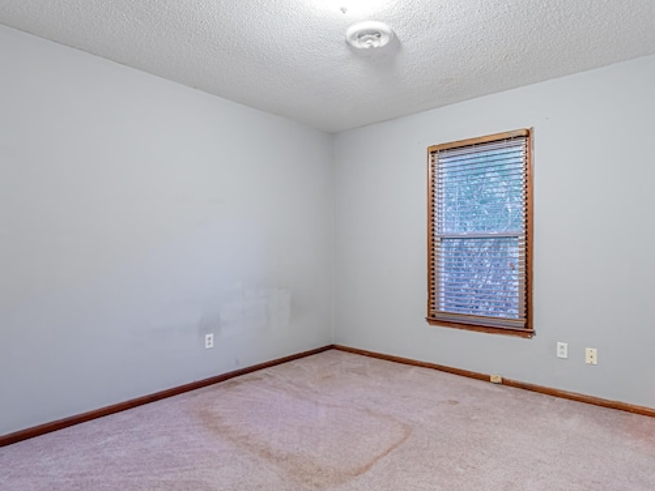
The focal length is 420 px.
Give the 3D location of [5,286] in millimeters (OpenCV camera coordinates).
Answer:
(-1882, 243, 2530)

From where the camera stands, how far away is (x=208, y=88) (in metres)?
3.45

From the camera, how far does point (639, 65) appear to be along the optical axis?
2.77m

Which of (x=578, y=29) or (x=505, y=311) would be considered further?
(x=505, y=311)

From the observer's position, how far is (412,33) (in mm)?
2520

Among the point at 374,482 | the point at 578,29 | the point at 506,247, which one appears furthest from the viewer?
the point at 506,247

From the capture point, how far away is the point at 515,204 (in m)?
3.36

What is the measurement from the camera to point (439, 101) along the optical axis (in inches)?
144

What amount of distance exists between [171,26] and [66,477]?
8.17 feet

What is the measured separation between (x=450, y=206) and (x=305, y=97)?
63.0 inches

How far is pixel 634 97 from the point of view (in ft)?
9.17

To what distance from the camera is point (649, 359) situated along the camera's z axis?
2733 mm

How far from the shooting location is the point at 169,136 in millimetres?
3313

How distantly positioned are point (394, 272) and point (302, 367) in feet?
4.20

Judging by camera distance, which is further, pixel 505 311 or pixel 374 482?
pixel 505 311

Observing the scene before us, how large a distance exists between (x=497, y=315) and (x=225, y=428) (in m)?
2.29

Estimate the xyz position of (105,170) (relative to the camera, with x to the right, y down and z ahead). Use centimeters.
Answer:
(-153, -52, 296)

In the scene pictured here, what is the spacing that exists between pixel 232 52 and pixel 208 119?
0.88 metres

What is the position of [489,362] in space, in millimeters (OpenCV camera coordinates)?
(1372, 988, 3480)

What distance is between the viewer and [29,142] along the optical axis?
2.63m

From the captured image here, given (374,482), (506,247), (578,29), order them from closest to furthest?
(374,482) → (578,29) → (506,247)

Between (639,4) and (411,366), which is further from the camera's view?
(411,366)

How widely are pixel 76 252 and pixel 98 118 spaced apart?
927 millimetres
